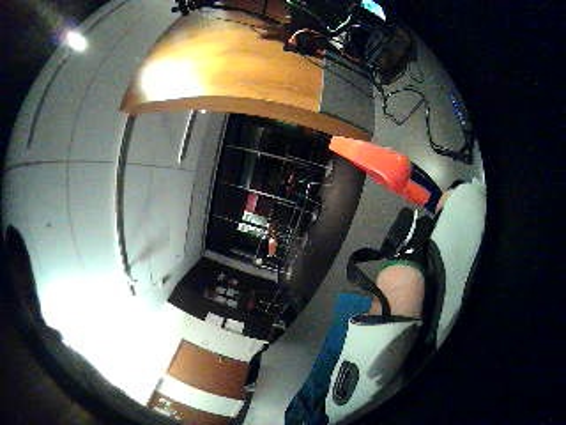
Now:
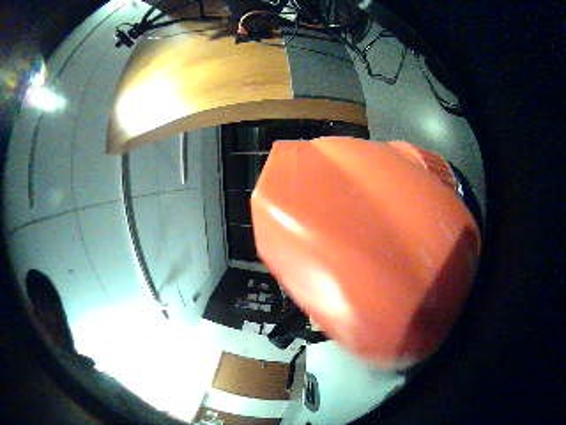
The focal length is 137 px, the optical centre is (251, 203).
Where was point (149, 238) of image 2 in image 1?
[132, 209]
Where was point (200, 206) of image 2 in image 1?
[189, 189]
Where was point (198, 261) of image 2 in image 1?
[175, 243]
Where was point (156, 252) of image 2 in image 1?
[136, 225]
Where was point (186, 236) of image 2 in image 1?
[169, 216]
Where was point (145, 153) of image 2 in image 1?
[151, 123]
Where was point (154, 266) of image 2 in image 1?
[131, 239]
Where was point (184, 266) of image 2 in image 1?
[160, 245]
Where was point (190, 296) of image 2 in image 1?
[159, 277]
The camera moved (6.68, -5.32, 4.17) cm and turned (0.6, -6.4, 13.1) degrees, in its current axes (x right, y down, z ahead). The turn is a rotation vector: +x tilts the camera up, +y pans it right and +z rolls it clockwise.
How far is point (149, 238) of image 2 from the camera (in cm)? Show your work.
Same point in image 1: (132, 209)
Lens distortion: too large to triangulate
Estimated depth ≈ 170.5 cm
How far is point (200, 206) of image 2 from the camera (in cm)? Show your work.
Same point in image 1: (189, 189)
Lens distortion: small
Corrected for the turn = (189, 189) rotated by (-0.6, 6.4, -13.1) degrees = (205, 203)
Shift in x = 205 - 200 = 5 px, too small to triangulate
Estimated depth ≈ 293.9 cm
